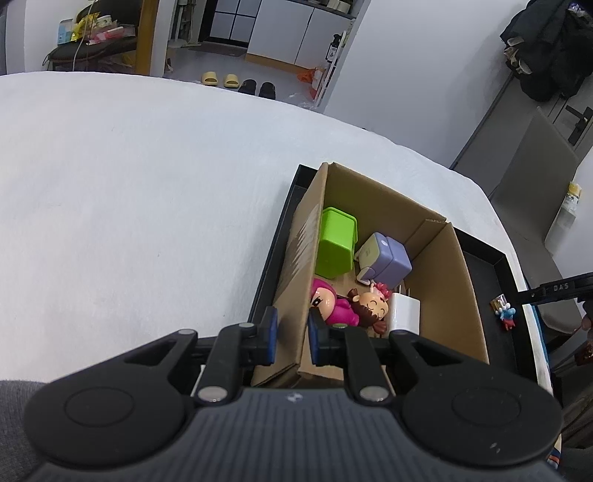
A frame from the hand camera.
What is the distance between the camera and the point at 502,120?
(a) 0.552 m
(b) 1.035 m
(c) 1.943 m
(d) 3.644 m
b
Now determine: the point at 463,83 or the point at 470,335, which is farther from the camera?
(a) the point at 463,83
(b) the point at 470,335
a
Would the point at 270,57 be more than 1 m from the camera in this shot?
(a) Yes
(b) No
a
Which is nearer in depth, the point at 69,358 or the point at 157,149?
(a) the point at 157,149
(b) the point at 69,358
b
Estimate, in the real 3D scene, the distance from the point at 463,83 to the point at 270,57.
(a) 1.053 m
(b) 1.691 m
b
